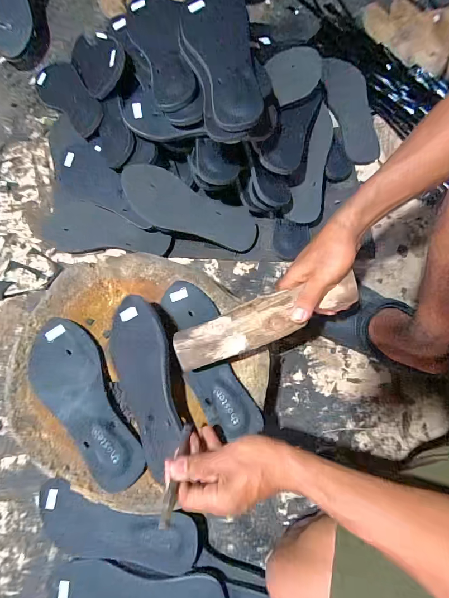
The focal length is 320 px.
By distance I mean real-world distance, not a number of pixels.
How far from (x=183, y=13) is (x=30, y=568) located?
2.709 ft

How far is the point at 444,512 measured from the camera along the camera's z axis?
0.272 metres

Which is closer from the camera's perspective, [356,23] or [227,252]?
[227,252]

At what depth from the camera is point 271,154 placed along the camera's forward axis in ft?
1.719

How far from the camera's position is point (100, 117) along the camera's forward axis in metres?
0.560

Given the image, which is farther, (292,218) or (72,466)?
(292,218)

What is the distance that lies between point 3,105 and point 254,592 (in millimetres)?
934

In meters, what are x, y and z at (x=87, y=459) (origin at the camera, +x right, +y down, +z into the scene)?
(-0.177, 0.208, 0.417)

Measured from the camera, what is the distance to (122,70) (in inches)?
20.34

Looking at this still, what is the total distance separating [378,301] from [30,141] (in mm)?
688

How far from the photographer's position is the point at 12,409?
1.418ft

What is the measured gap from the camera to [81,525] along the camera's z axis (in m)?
0.451

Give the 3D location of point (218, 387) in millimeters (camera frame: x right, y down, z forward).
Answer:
(-9, 123, 443)

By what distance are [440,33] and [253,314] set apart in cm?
72.4

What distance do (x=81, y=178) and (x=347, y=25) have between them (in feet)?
2.047

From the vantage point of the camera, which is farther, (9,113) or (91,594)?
(9,113)

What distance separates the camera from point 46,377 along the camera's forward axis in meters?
0.439

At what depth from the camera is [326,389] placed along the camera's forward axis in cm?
52.3

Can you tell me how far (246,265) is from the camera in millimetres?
576

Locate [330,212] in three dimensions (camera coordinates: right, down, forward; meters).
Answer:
(0.200, -0.164, 0.608)

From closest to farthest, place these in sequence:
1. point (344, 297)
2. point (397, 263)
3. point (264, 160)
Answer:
point (344, 297), point (264, 160), point (397, 263)

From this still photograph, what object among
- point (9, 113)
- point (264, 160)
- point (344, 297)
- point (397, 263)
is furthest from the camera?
point (9, 113)

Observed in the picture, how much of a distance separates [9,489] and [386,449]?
1.870 feet
